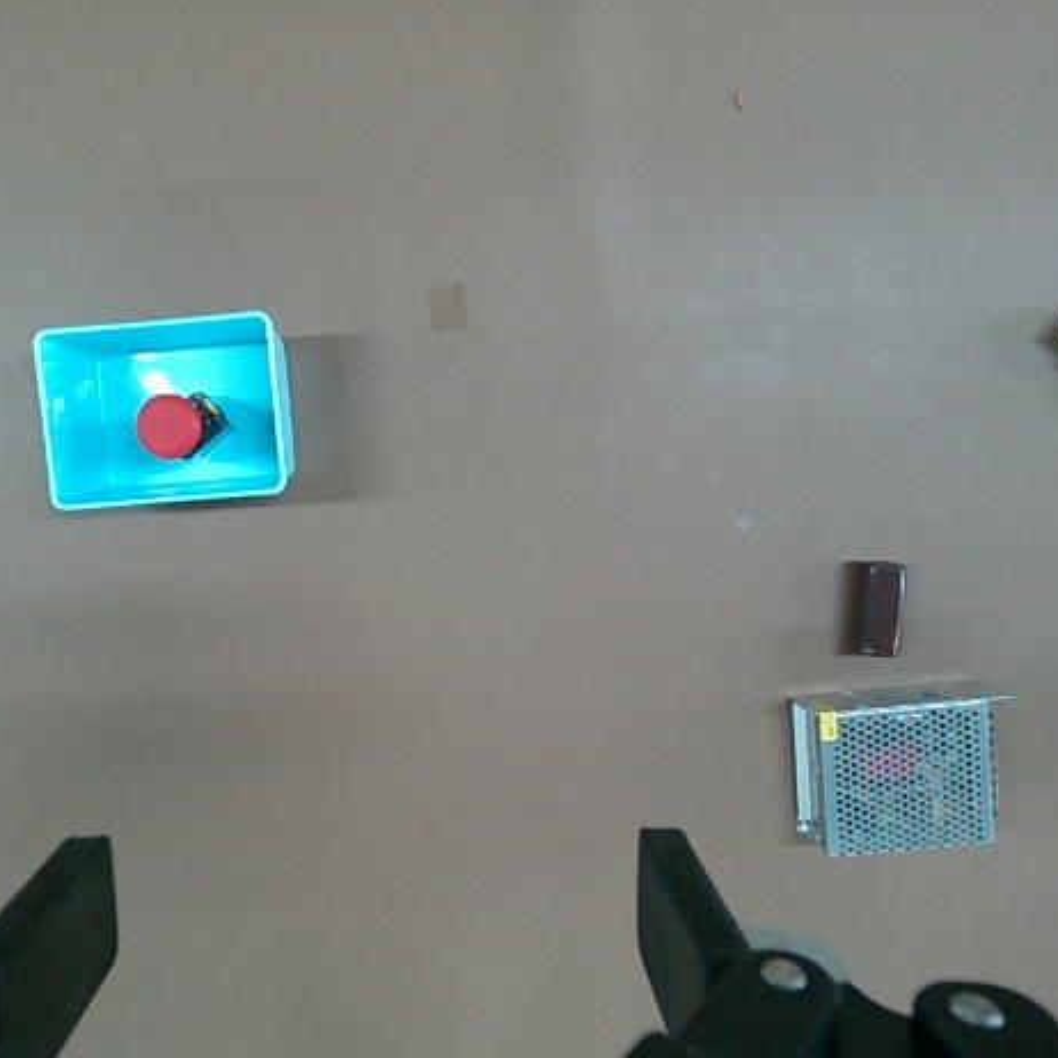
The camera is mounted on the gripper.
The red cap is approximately 0.039 m in width.
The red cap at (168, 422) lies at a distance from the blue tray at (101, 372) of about 0.109 m.
